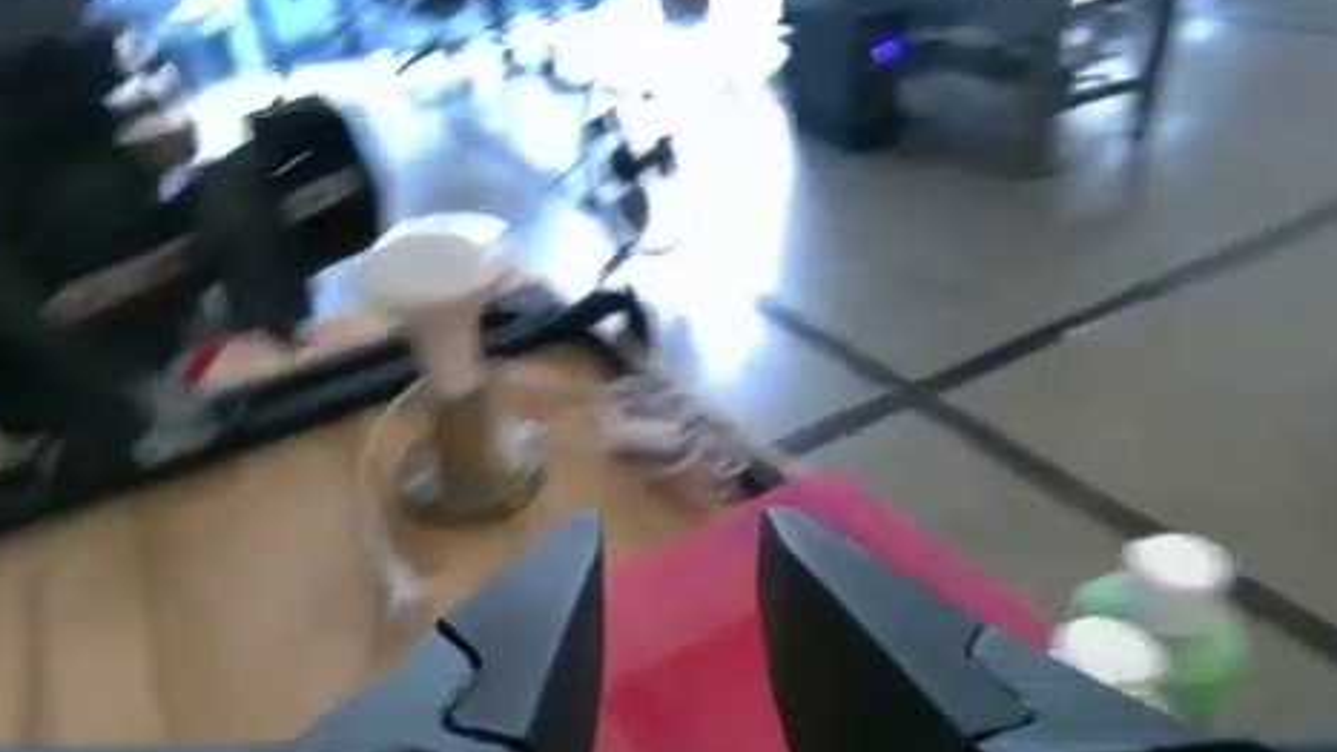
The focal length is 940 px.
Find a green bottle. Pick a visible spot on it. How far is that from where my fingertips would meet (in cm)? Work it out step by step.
Where the fingertips would meet: pixel (702, 554), depth ≈ 10.9 cm
Green bottle: pixel (1163, 592), depth ≈ 28.8 cm
Forward = object depth − fingertip depth = 28.8 − 10.9 = 17.9 cm
Right of the fingertips ≈ 16.1 cm
Down from the fingertips ≈ 4.3 cm
Straight-line distance = √(forward² + right² + down²) = √(17.9² + 16.1² + 4.3²) = 24.5 cm
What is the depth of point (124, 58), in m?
0.29
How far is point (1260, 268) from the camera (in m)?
2.51
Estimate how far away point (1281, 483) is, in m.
1.81
